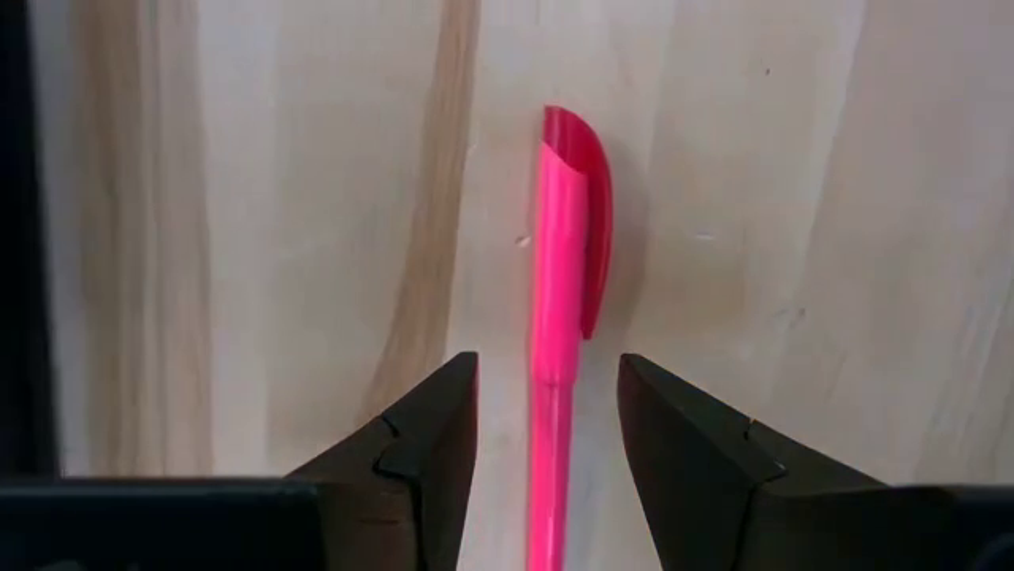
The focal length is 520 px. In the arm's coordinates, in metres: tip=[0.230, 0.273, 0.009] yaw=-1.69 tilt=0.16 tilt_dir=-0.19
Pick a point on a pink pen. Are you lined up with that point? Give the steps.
Pink pen: at (564, 272)
Where the gripper would land: (552, 360)
Gap right in the picture ≈ 0.002 m
Gap up in the picture ≈ 0.021 m
Picture right, in the arm's axes = (cos(yaw), sin(yaw)) = (cos(-1.69), sin(-1.69)) = (-0.119, -0.993)
Picture up, in the arm's axes = (-sin(yaw), cos(yaw)) = (0.993, -0.119)
Move = gap right × picture right + gap up × picture up = 0.002 × (-0.119, -0.993) + 0.021 × (0.993, -0.119) = (0.021, -0.004) m
New position = tip + move = (0.230, 0.273) + (0.021, -0.004) = (0.251, 0.269) m
Length of the move = √(0.021² + (-0.004)²) = 0.021 m
Lined up (within 0.02 m)? 0.021 ≥ 0.02, so no
